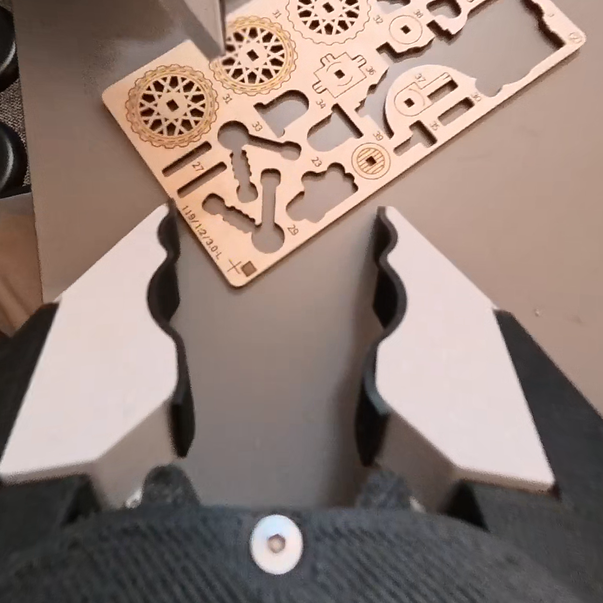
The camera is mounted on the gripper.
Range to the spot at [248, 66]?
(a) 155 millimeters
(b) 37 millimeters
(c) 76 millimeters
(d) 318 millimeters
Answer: (a) 155 millimeters
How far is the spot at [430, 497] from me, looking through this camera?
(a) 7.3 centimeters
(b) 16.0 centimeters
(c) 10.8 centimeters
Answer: (a) 7.3 centimeters
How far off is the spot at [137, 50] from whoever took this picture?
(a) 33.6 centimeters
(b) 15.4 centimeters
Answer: (b) 15.4 centimeters
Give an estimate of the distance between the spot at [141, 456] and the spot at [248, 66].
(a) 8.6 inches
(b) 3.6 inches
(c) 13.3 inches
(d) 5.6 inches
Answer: (d) 5.6 inches
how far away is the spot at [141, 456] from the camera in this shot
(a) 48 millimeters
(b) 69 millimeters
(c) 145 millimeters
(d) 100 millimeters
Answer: (b) 69 millimeters
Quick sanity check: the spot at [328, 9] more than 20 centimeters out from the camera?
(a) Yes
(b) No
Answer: (b) No
